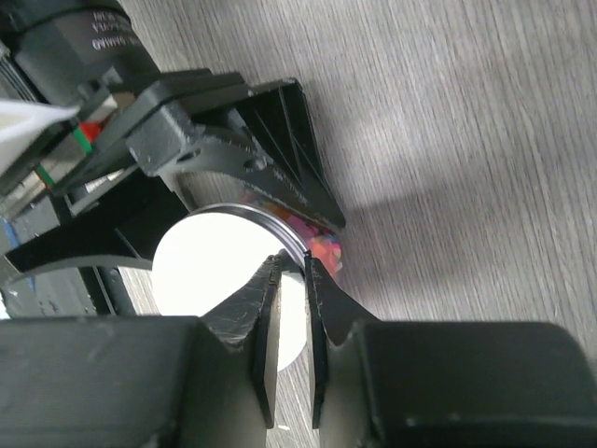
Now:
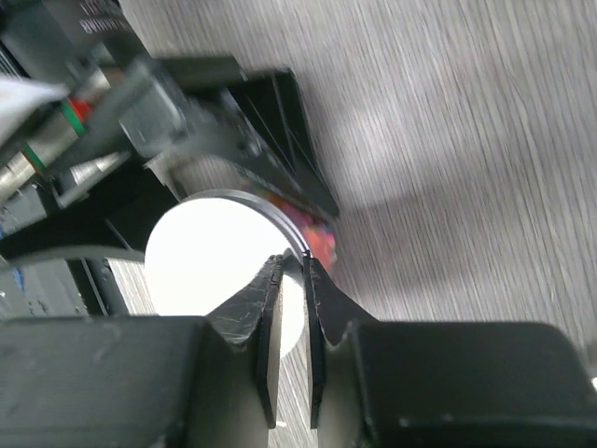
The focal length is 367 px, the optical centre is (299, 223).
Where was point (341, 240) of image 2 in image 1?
[346, 249]
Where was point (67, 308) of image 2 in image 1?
[76, 308]
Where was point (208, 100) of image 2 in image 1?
[215, 124]
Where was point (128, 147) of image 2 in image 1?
[135, 164]
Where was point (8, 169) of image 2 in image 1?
[22, 185]
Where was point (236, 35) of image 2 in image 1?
[244, 46]
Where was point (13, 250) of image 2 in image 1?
[27, 262]
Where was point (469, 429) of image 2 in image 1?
on the gripper
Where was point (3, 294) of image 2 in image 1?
[15, 293]
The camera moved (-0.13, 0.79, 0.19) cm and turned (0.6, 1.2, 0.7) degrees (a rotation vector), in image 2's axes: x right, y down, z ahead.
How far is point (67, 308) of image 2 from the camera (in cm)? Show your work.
Same point in image 1: (76, 308)
Lens distortion: small
Without the rotation = (76, 308) rotated by (-0.6, -1.2, -0.7) degrees = (66, 316)
Shift in y = 316 - 308 = 8 px, too small to triangulate
Depth ≈ 30.2 cm
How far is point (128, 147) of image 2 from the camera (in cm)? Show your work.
Same point in image 1: (135, 164)
Lens distortion: small
Without the rotation = (135, 164) rotated by (-0.6, -1.2, -0.7) degrees = (125, 169)
Shift in y = 169 - 147 = 22 px
Pixels from centre = 169 - 223 = -54 px
Depth = (focal length · move down - pixels from centre · move ahead) / shift = (367 · 0.79 - (-54) · 0.19) / 22 = (289.93 - (-10.26)) / 22 = 300.19 / 22 = 13.6 cm
